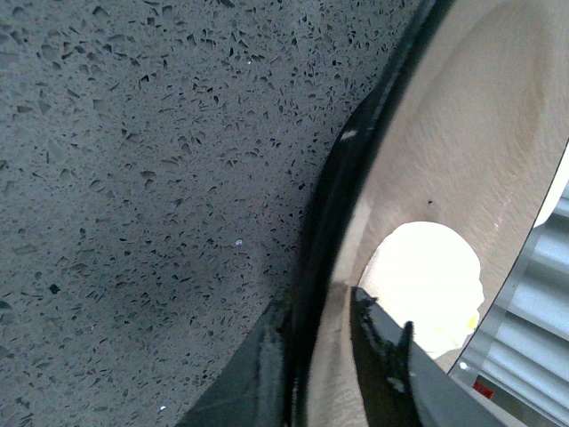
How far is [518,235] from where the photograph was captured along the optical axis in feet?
0.719

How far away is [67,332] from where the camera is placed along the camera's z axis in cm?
9.6

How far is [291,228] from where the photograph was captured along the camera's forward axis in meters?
0.141

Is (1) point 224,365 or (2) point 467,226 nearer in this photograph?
(1) point 224,365

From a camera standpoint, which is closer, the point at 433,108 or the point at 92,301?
the point at 92,301

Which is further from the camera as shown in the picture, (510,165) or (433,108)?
(510,165)

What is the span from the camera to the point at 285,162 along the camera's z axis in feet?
0.415

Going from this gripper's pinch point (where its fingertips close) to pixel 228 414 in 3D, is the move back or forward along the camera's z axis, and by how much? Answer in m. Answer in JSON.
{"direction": "back", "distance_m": 0.043}

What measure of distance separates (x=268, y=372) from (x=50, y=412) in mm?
78

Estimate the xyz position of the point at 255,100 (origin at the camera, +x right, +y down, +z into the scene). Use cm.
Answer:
(-0.9, -3.6, 10.9)

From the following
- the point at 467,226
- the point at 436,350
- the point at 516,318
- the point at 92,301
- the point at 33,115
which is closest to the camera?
the point at 33,115

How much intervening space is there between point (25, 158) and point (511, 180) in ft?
0.726

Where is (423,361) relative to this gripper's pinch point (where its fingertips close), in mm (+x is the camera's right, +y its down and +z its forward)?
(20, 6, -30)

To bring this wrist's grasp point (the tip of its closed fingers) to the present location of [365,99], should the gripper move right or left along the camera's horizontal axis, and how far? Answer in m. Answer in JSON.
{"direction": "right", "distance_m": 0.024}

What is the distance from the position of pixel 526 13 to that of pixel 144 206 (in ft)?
0.525

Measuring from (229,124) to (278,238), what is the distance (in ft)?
0.166

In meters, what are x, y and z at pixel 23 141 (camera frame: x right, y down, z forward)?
(-0.055, -0.016, 0.074)

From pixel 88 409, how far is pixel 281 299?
0.074 meters

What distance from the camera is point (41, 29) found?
0.070 meters

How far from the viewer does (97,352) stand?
4.10 inches

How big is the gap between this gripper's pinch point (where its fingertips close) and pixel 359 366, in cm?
2.2

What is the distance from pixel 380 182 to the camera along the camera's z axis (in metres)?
0.129

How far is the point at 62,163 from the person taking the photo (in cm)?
8.0

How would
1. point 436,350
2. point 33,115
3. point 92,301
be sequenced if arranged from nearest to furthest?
point 33,115 → point 92,301 → point 436,350

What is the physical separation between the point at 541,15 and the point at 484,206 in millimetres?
93

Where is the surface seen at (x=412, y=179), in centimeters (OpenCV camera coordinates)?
(5.2, -1.6, 14.5)

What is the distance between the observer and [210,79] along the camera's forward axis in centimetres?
9.7
